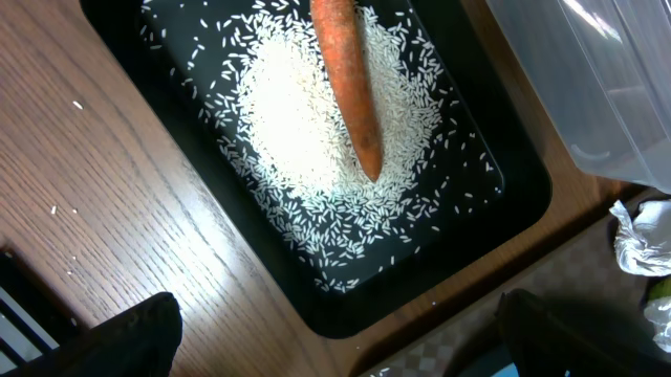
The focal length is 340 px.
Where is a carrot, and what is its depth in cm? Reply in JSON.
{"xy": [333, 17], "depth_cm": 20.4}
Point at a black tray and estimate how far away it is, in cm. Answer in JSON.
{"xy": [339, 313], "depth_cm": 25.2}
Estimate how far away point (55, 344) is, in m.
0.24
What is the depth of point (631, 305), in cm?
28.3
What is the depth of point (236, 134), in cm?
23.8
